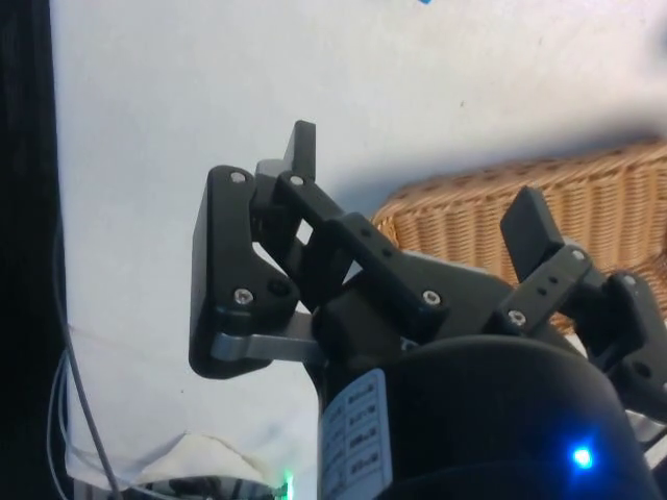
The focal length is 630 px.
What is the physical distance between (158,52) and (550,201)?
333 mm

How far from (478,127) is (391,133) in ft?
0.224

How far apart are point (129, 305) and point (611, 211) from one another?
0.453 meters

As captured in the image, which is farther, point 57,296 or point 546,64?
point 57,296

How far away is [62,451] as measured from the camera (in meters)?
0.851

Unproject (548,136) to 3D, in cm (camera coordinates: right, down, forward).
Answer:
(16.8, -9.8, 50.4)

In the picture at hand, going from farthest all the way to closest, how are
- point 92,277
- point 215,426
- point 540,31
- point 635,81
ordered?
point 215,426 > point 92,277 > point 635,81 > point 540,31

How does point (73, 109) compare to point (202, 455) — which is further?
point (202, 455)

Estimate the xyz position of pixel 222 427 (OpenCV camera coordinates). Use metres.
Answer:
(-0.139, 0.205, 0.782)

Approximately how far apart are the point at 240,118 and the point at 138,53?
83mm

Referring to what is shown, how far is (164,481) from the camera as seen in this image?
2.777 ft

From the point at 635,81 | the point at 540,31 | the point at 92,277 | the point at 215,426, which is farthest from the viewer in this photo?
the point at 215,426

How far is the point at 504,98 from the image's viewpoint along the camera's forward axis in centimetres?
47.9

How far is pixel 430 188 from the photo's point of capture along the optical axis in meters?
0.500

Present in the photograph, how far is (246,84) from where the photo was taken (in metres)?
0.462

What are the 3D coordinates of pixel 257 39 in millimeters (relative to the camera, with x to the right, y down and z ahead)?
(-53, -153, 438)

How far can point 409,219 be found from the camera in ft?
1.784

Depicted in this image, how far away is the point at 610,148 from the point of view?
0.513 m

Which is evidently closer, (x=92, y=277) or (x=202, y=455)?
(x=92, y=277)

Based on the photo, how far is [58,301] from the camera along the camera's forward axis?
2.004 ft

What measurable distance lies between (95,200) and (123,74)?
12.3cm

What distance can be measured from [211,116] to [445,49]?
178 millimetres

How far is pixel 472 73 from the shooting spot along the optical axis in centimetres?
46.3
